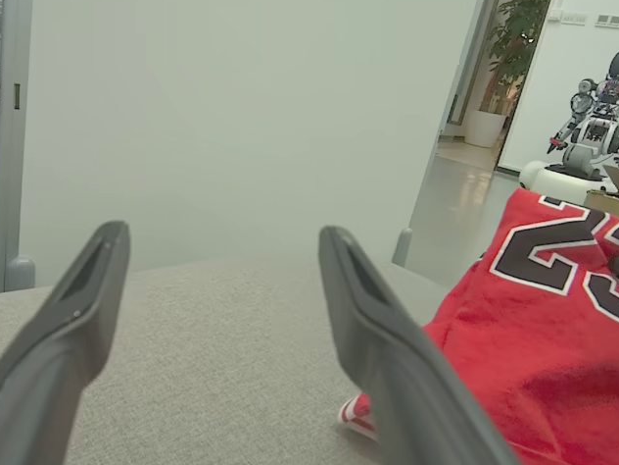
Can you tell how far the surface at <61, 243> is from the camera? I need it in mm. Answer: 708 mm
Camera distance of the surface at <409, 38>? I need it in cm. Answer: 107.3 cm
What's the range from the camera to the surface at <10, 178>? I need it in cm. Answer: 61.5 cm
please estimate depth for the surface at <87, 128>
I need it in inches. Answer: 26.3 in
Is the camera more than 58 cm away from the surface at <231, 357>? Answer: No
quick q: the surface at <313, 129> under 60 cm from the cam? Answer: No
